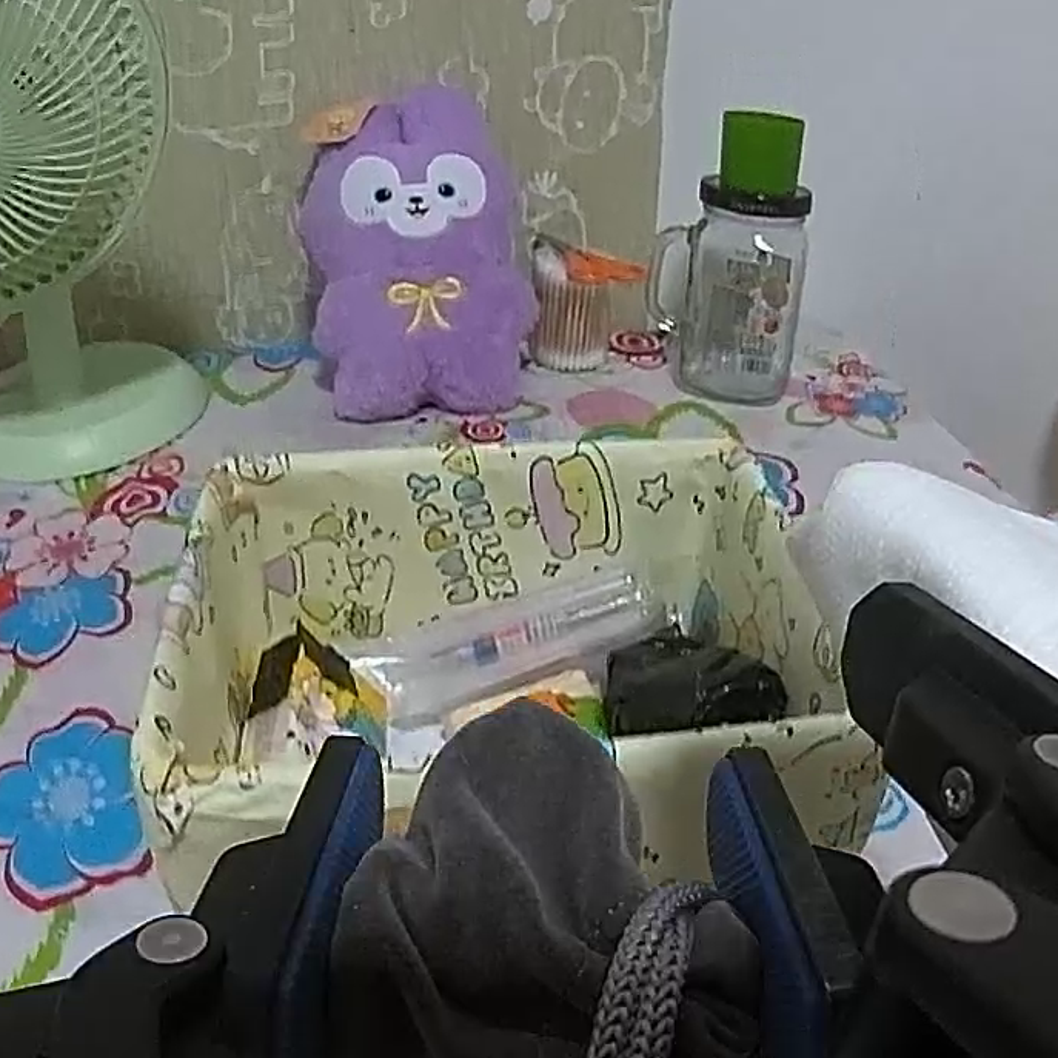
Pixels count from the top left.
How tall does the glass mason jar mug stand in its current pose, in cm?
Approximately 12.5cm.
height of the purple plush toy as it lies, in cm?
Approximately 16.4cm.
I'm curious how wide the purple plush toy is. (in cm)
Approximately 12.5cm.
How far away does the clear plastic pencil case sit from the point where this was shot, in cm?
Approximately 33.5cm.
